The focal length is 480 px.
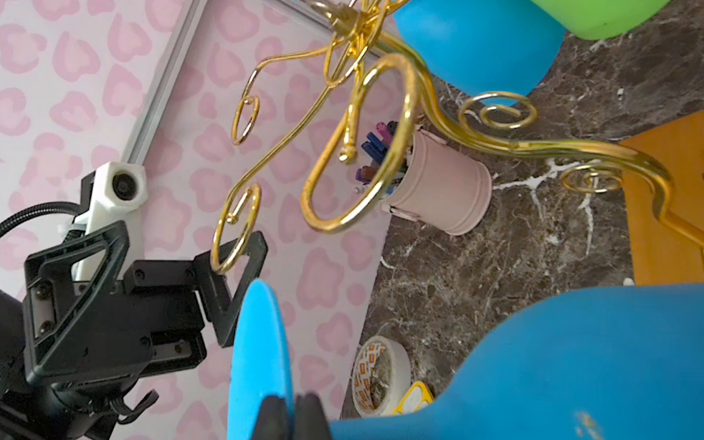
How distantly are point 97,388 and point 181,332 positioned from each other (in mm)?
60

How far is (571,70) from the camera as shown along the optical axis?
0.55 m

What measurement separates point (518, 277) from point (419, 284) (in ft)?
0.51

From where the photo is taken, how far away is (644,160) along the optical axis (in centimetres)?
28.1

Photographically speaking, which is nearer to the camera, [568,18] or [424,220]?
[568,18]

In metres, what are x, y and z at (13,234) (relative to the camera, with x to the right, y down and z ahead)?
(-0.439, 0.019, 0.575)

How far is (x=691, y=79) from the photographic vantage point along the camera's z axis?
17.23 inches

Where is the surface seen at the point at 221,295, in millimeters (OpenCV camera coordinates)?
(-93, 48, 337)

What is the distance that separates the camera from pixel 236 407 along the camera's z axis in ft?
0.45

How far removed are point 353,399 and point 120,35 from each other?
56.4cm

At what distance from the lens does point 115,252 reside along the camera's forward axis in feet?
0.77

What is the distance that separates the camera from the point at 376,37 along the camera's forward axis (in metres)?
0.21

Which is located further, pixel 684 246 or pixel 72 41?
pixel 72 41

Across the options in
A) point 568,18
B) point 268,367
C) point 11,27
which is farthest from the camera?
point 11,27

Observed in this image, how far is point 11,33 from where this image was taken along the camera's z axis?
559 millimetres

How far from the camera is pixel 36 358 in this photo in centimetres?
23.9

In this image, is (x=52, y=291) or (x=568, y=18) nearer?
(x=52, y=291)

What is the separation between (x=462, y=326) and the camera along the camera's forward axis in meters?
0.57

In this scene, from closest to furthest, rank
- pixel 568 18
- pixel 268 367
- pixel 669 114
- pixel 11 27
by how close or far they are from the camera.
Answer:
pixel 268 367, pixel 568 18, pixel 669 114, pixel 11 27

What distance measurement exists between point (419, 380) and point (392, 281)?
0.14m

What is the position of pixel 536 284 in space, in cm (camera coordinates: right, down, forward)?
(17.4, 5.4, 51.0)

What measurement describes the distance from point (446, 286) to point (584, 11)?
0.39 meters

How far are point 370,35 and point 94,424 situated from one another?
0.32 metres
